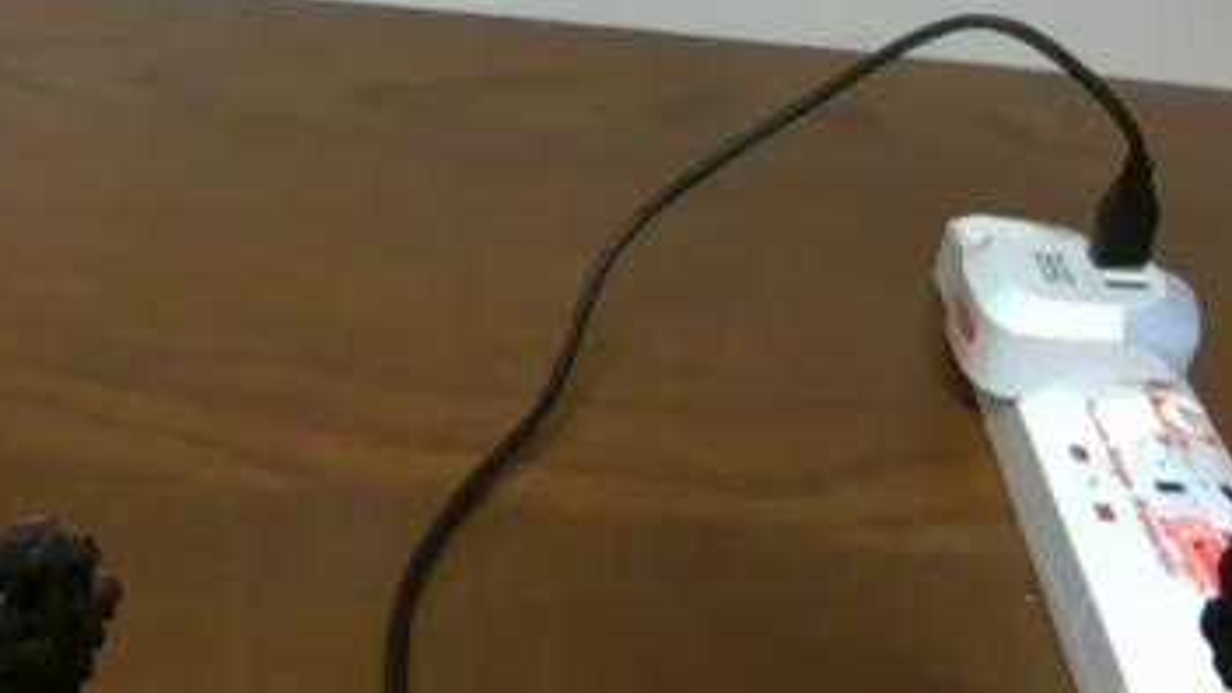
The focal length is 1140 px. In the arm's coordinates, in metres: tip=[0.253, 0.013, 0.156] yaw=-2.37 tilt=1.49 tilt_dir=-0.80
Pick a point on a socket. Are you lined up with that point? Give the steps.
Socket: pixel (1125, 519)
Where the gripper would land if lowered straight down: below the picture
Gap right in the picture ≈ 0.142 m
Gap up in the picture ≈ 0.156 m
Picture right, in the arm's axes = (cos(yaw), sin(yaw)) = (cos(-2.37), sin(-2.37)) = (-0.717, -0.697)
Picture up, in the arm's axes = (-sin(yaw), cos(yaw)) = (0.697, -0.717)
Move = gap right × picture right + gap up × picture up = 0.142 × (-0.717, -0.697) + 0.156 × (0.697, -0.717) = (0.007, -0.211) m
New position = tip + move = (0.253, 0.013) + (0.007, -0.211) = (0.260, -0.198) m
Distance to move = √(0.007² + (-0.211)²) = 0.211 m
Lined up (within 0.02 m)? 0.211 ≥ 0.02, so no
